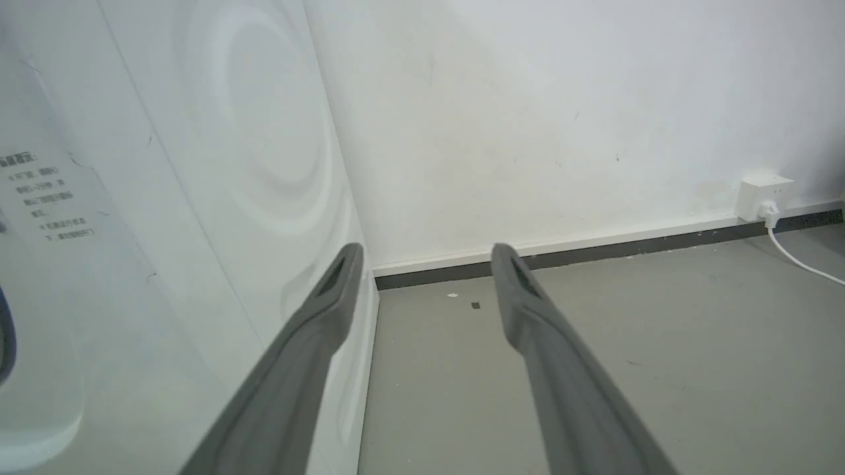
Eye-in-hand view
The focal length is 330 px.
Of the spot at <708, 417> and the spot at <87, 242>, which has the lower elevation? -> the spot at <708, 417>
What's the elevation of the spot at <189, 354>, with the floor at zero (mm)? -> ~366 millimeters
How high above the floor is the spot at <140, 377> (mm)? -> ~350 millimeters
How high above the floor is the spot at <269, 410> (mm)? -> ~457 millimeters
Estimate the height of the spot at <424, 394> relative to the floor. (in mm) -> ~0 millimeters
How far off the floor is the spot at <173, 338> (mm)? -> ~381 millimeters
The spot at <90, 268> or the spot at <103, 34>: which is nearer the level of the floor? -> the spot at <90, 268>
